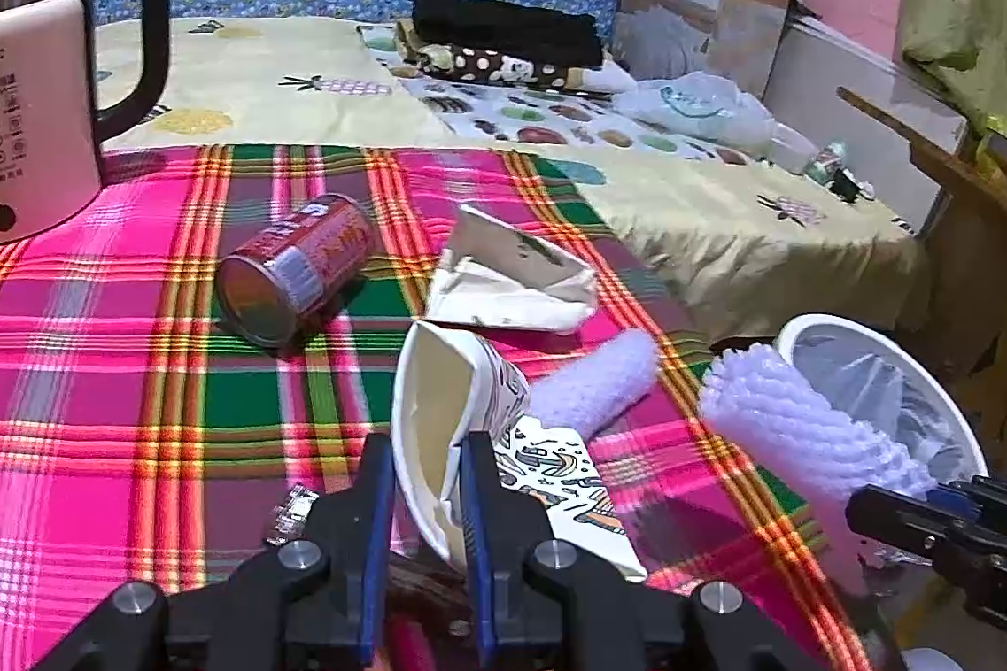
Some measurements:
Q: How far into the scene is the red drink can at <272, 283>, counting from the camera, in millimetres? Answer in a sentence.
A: From the viewpoint of this photo, the red drink can at <272, 283> is 240 millimetres away.
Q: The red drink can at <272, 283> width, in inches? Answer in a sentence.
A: A gripper closing on the red drink can at <272, 283> needs an opening of about 1.9 inches.
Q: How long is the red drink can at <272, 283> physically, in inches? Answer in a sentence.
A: The object referred to as the red drink can at <272, 283> is roughly 3.7 inches long.
